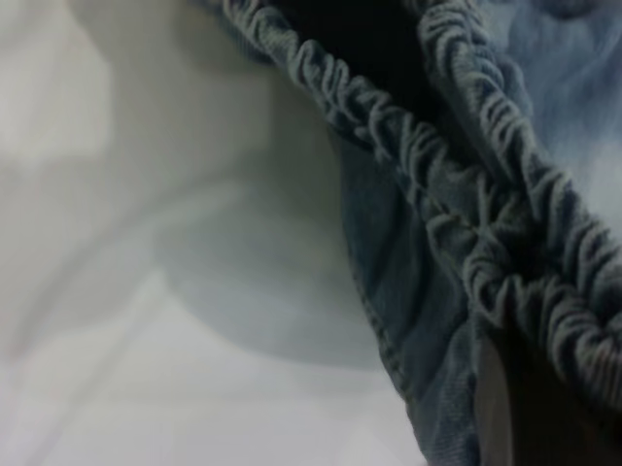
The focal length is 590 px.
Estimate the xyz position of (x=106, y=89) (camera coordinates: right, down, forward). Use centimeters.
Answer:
(-6.8, -4.8, 19.3)

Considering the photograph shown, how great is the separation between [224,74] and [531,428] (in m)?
0.17

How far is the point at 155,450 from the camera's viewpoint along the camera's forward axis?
0.24 m

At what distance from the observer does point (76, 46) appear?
0.18m

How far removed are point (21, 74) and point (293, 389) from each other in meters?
0.18

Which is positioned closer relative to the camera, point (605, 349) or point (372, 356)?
point (605, 349)

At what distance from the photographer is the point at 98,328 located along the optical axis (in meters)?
0.21

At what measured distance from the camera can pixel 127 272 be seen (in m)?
0.21

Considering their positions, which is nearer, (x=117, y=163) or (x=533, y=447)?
(x=533, y=447)

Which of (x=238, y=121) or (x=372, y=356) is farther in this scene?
(x=372, y=356)

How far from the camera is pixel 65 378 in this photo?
0.690 feet

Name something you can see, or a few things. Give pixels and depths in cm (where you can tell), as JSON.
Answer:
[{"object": "pale table", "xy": [147, 292], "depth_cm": 22.2}, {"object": "waistband", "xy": [466, 194]}]

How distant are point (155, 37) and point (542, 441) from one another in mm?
172

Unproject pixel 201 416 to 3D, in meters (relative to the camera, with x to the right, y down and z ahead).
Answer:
(-0.049, 0.075, 0.256)

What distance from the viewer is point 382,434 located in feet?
1.14

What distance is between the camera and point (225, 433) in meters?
0.27

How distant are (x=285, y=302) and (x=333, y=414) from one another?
0.08 meters

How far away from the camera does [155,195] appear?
21.3 centimetres
